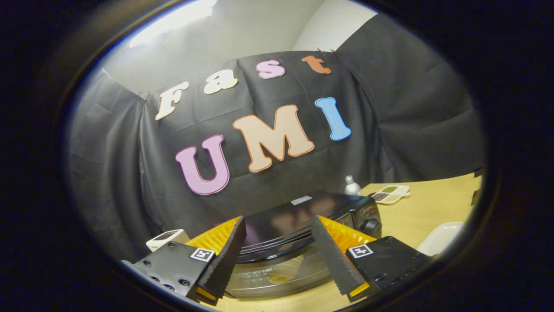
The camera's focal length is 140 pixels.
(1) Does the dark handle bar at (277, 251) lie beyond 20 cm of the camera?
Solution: No.
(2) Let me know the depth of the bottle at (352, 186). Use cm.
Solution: Approx. 45.2 cm.
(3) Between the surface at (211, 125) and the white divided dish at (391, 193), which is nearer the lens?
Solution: The white divided dish at (391, 193).
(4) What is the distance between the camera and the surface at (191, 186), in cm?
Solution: Approx. 59.6 cm.
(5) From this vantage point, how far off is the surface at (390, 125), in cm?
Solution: Approx. 72.5 cm.
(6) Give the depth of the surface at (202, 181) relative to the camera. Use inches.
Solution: Approx. 23.9 in.
